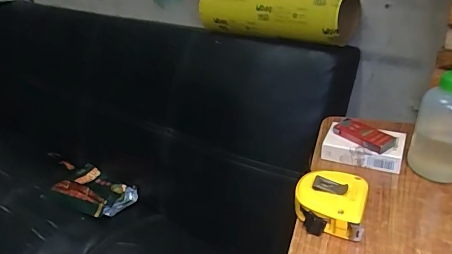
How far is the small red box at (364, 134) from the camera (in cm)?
46.5
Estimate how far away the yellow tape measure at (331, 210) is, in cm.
38.4
